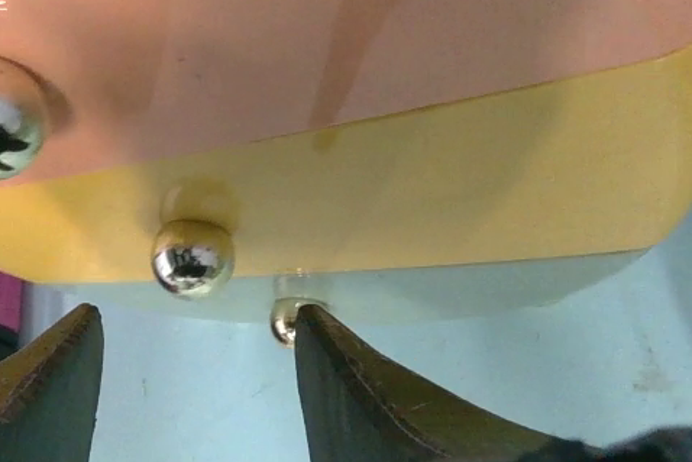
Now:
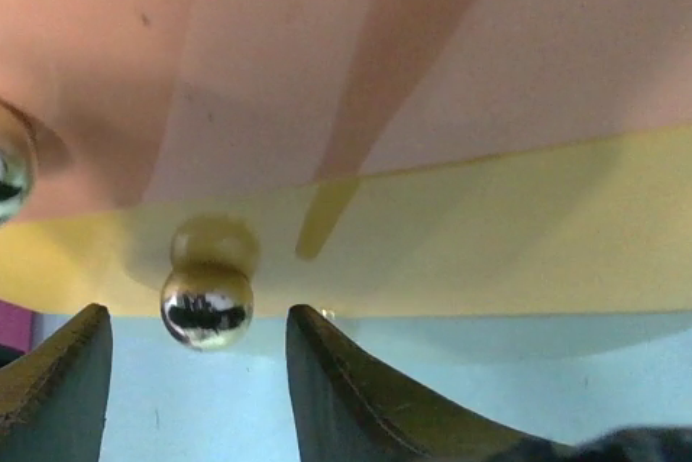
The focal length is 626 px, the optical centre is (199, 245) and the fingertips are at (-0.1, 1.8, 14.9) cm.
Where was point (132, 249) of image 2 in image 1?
[124, 209]
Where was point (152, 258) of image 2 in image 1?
[143, 217]
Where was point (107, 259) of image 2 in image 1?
[101, 221]
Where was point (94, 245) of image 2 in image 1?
[90, 206]
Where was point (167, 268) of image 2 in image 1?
[156, 226]
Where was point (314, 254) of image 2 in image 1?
[291, 208]
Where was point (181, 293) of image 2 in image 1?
[170, 247]
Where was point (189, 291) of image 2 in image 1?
[177, 245]
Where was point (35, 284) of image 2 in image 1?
[31, 250]
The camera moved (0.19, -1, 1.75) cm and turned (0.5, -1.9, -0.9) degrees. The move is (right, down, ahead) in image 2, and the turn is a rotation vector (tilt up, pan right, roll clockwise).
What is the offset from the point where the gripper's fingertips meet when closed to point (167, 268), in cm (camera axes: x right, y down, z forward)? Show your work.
Match in image 1: (156, 226)
Lens distortion: small
Without the rotation = (156, 226) rotated by (-0.5, 1.9, 0.9) degrees = (177, 231)
Disparity in y = 231 - 268 = -37 px
Pixels from centre = 231 - 245 = -14 px
Depth = (focal length × move down - pixels from centre × move ahead) / disparity = (626 × (-1) - (-14) × 1.75) / (-37) = (-626 - (-24.5)) / (-37) = -601.5 / (-37) = 16.3 cm
Right of the camera = (x - centre x) × depth / focal length = (167 - 199) × 16.3 / 626 = -0.8 cm
Down from the camera = (y - centre y) × depth / focal length = (268 - 245) × 16.3 / 626 = 0.6 cm
Offset = (right, down, depth) - fingertips = (-0.8, 0.6, 16.3) - (-0.1, 1.8, 14.9) = (-0.7, -1.2, 1.4) cm
Between the fingers? no
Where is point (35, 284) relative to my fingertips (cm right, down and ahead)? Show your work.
Match in image 1: (31, 250)
Lens distortion: small
Without the rotation = (31, 250) rotated by (-0.5, 1.9, 0.9) degrees = (53, 253)
Disparity in y = 253 - 284 = -31 px
Pixels from centre = 253 - 245 = 8 px
Depth = (focal length × move down - pixels from centre × move ahead) / disparity = (626 × (-1) - 8 × 1.75) / (-31) = (-626 - 14) / (-31) = -640 / (-31) = 20.6 cm
Right of the camera = (x - centre x) × depth / focal length = (35 - 199) × 20.6 / 626 = -5.4 cm
Down from the camera = (y - centre y) × depth / focal length = (284 - 245) × 20.6 / 626 = 1.3 cm
Offset = (right, down, depth) - fingertips = (-5.4, 1.3, 20.6) - (-0.1, 1.8, 14.9) = (-5.3, -0.5, 5.7) cm
Between the fingers? no
